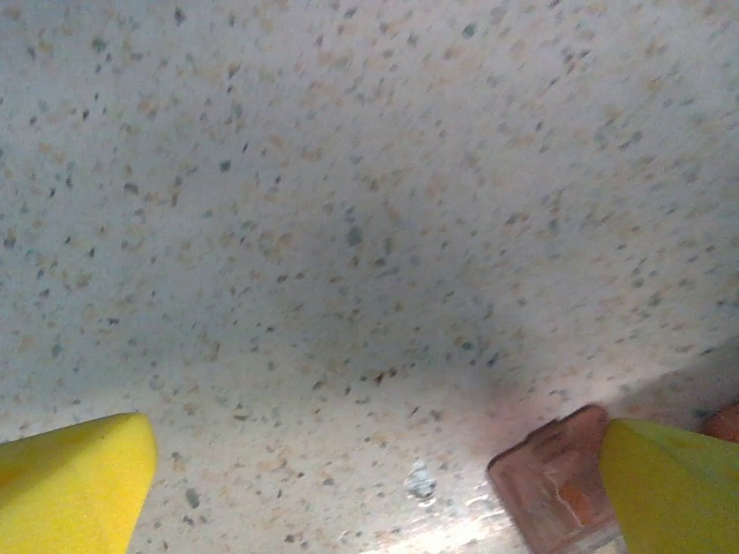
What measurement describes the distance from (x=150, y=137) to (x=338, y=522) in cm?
11.8

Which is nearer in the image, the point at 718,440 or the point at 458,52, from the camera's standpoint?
the point at 718,440

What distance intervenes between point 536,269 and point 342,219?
2.16 inches

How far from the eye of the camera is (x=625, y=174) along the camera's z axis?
0.402 feet

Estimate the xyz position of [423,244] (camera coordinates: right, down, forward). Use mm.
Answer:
(15, -9, 122)

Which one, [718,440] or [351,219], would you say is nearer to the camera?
[718,440]

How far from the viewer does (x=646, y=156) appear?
0.122 meters

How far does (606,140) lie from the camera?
12.2 centimetres

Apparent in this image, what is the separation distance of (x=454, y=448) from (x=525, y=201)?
0.234 feet

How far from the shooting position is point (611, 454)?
0.292 feet

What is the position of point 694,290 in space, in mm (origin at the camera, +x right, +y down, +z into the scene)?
(91, 4, 125)

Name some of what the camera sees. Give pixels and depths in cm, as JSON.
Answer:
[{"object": "strip", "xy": [552, 485], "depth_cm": 12.7}]

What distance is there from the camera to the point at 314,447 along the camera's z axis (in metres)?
0.125

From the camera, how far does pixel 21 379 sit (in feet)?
0.399

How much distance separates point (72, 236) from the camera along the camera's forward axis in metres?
0.120

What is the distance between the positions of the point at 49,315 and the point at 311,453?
81 millimetres

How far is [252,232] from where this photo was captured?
121 mm
